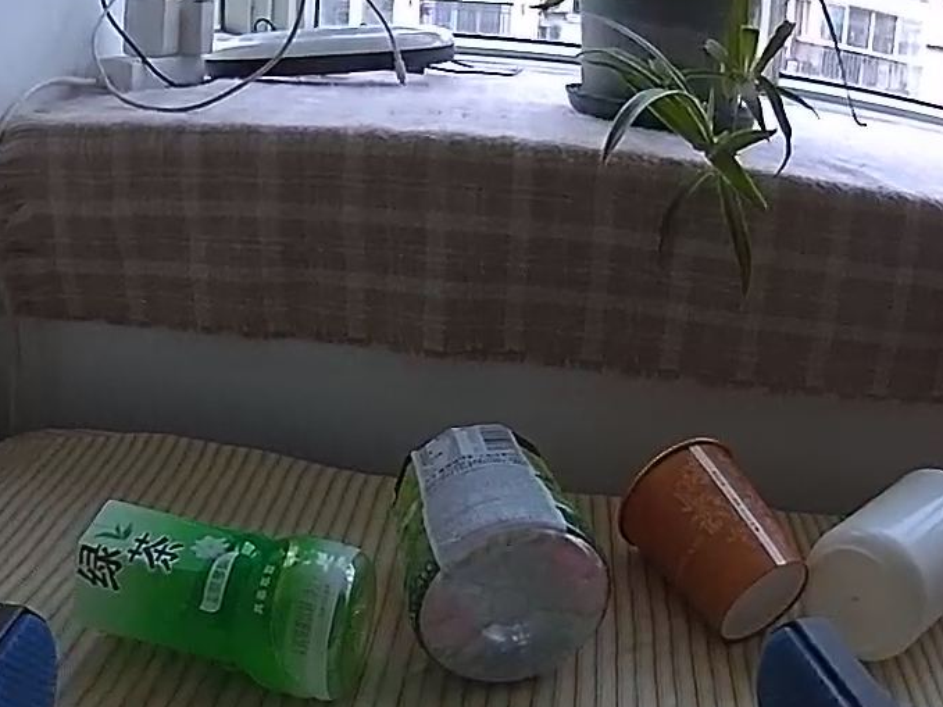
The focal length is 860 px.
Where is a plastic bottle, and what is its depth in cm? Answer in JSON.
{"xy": [284, 611], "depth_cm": 30.6}
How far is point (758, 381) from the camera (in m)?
0.49
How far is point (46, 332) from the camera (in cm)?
54.5
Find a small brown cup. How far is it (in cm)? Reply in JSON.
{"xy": [692, 510], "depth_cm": 37.8}
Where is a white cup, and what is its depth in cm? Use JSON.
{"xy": [908, 554], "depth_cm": 32.6}
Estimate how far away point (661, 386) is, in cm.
50.2
